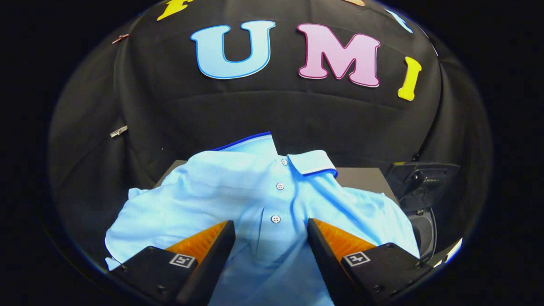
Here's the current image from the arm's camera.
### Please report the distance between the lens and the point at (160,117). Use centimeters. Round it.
Approximately 58 centimeters.

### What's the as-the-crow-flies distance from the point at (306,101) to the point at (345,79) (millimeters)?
It's about 204 millimeters.

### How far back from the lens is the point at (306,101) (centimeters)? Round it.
Depth: 58 centimeters.

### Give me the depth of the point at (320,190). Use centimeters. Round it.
Depth: 16 centimeters.

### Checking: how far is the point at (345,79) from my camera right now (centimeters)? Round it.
Estimated at 51 centimeters.

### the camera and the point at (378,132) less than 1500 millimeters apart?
Yes.

